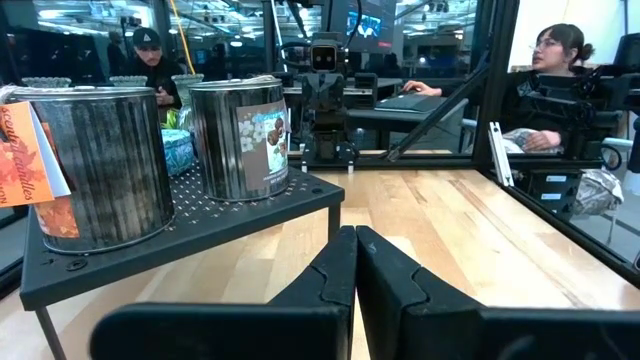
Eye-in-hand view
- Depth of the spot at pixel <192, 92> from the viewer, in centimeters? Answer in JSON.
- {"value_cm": 23.5}
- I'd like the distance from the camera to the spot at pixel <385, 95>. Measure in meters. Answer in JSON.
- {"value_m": 1.466}
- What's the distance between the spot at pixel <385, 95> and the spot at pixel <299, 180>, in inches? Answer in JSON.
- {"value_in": 49.8}
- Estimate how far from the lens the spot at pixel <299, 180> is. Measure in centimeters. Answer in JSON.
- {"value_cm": 30.4}
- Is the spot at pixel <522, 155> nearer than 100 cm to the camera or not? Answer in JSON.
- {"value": true}
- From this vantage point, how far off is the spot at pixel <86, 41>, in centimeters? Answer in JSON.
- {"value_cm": 251.8}
